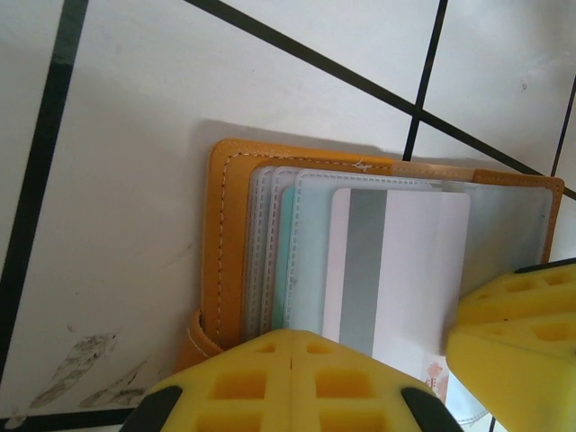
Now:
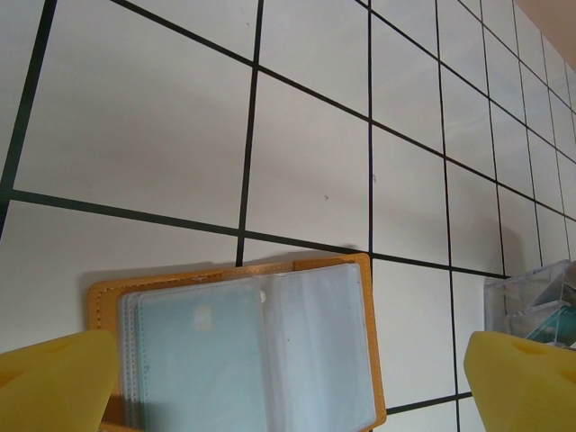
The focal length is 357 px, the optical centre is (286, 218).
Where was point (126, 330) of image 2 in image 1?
[260, 224]
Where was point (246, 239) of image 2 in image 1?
[421, 123]
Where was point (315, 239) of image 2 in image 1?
[498, 146]
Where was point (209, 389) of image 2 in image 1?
[355, 327]
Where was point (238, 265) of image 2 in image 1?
[406, 158]
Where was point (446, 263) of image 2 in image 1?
out of view
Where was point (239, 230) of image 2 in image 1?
[415, 108]
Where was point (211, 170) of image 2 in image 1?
[395, 0]
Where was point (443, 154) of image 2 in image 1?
out of view
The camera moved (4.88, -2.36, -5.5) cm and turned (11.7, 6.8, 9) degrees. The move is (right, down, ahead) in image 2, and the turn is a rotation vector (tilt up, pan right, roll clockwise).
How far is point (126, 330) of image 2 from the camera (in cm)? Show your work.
Same point in image 1: (260, 224)
Lens distortion: small
Without the rotation = (260, 224) rotated by (-11.7, -6.8, -9) degrees = (223, 306)
Parallax in x = 223 − 126 = 97 px
Pixels from centre = 223 − 286 = -63 px
Depth = (focal length × move right − pixels from centre × move ahead) / parallax = (357 × 4.88 − (-63) × (-5.5)) / 97 = (1742.16 − 346.5) / 97 = 1395.66 / 97 = 14.4 cm
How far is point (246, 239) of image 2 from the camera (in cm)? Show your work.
Same point in image 1: (421, 123)
Lens distortion: small
Without the rotation = (421, 123) rotated by (-11.7, -6.8, -9) degrees = (361, 185)
Parallax in x = 361 − 246 = 115 px
Pixels from centre = 361 − 286 = 75 px
Depth = (focal length × move right − pixels from centre × move ahead) / parallax = (357 × 4.88 − 75 × (-5.5)) / 115 = (1742.16 − (-412.5)) / 115 = 2154.66 / 115 = 18.7 cm
